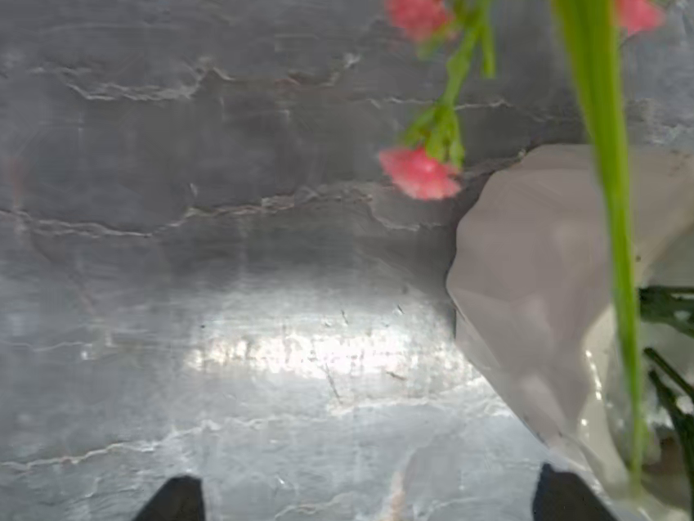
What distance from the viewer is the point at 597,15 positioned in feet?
0.230

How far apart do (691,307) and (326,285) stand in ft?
0.353

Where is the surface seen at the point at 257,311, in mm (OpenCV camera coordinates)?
(-29, 15, 188)

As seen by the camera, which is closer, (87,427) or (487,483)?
(87,427)

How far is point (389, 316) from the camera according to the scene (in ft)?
0.647

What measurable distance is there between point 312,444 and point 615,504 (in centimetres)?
12.8

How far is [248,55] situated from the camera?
17.0 cm

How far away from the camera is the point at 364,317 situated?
19.6 centimetres

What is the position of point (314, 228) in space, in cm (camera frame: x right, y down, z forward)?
(-1.1, -1.1, 18.6)

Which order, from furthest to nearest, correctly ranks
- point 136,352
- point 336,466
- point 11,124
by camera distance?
1. point 336,466
2. point 136,352
3. point 11,124

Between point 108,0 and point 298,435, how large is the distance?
146 millimetres

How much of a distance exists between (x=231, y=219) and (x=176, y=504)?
0.102m

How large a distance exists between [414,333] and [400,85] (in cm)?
8.2

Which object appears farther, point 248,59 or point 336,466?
point 336,466

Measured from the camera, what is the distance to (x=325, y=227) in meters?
0.186

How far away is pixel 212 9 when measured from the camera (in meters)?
0.165

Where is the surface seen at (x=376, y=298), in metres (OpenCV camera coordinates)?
(0.011, 0.011, 0.195)

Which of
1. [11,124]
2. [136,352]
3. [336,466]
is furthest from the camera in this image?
[336,466]

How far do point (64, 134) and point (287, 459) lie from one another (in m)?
0.125

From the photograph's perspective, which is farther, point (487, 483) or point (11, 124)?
point (487, 483)

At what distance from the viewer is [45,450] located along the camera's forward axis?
186 millimetres

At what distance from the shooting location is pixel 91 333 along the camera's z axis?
0.593 feet

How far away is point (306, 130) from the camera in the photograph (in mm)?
178
